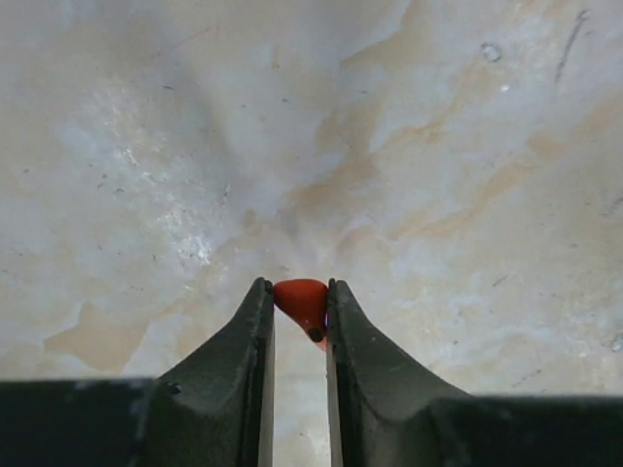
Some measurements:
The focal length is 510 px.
[INFO] pixel (513, 309) depth estimate (centimetres): 18.8
[INFO] depth to pixel (539, 217) (centimetres): 16.9
[INFO] true distance pixel (539, 217) to pixel (574, 117) (centimetres): 3.4
[INFO] depth at pixel (255, 465) (centimetres): 6.6
[INFO] excess range of pixel (121, 310) relative to pixel (268, 136) (centimetres): 3.2
[INFO] pixel (574, 117) camera depth (centimetres): 15.2
[INFO] depth of pixel (330, 18) (centimetres): 13.5
